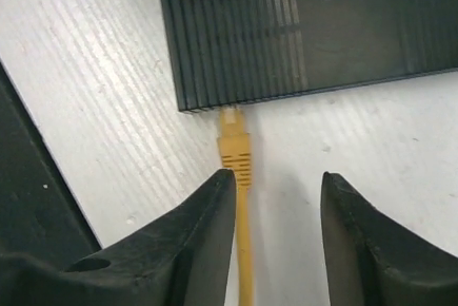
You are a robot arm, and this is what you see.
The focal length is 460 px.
Query: Across the image, toward the yellow plug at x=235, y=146, which way does the large power adapter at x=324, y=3 need to go? Left or right?
Result: Left
Query: Which way, up or down in the image, would the large power adapter have to slide to end up at the yellow plug?
Result: Down
